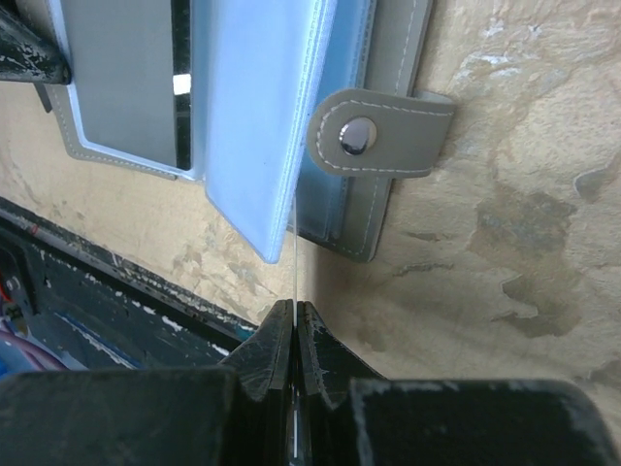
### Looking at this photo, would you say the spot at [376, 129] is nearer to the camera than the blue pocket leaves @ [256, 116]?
Yes

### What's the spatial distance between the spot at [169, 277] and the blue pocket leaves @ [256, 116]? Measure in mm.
142 mm

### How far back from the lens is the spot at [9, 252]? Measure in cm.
36.8 cm

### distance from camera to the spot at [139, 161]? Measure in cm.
18.9 cm

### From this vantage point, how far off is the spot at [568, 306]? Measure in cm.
12.3 cm

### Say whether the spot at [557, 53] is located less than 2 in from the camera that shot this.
No

